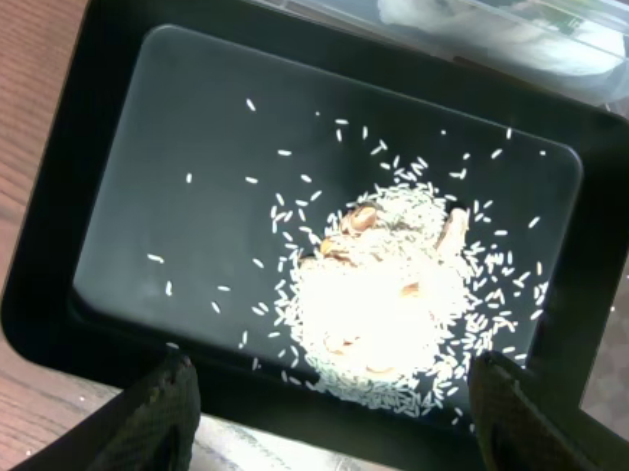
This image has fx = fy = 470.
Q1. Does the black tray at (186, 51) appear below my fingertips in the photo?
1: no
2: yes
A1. 1

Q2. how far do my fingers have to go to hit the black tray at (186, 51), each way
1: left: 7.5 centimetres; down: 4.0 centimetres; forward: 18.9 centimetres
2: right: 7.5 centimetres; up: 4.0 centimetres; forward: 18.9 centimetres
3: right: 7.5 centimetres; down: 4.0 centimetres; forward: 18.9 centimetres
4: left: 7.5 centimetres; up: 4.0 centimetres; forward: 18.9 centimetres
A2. 4

